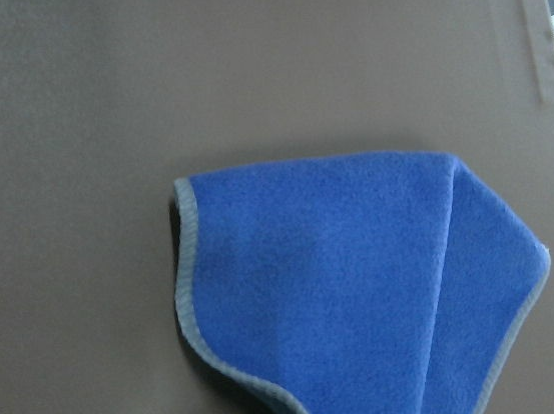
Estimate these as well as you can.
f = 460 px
The estimated depth of the spot at pixel (471, 233) from the camera is 0.239 m.
The estimated depth of the spot at pixel (368, 176) from the camera is 0.192 m.
The estimated depth of the spot at pixel (56, 50) from the camera is 0.167 m.
The estimated depth of the spot at pixel (443, 70) from the camera is 0.265 m.
The estimated depth of the spot at pixel (530, 276) from the camera is 0.255 m.
The estimated depth of the spot at pixel (55, 274) from the camera is 0.158 m.
Relative to the camera, the spot at pixel (70, 37) sits at a depth of 0.170 m.
The real-world distance between the spot at pixel (530, 276) and the spot at pixel (443, 70) is approximately 0.125 m.
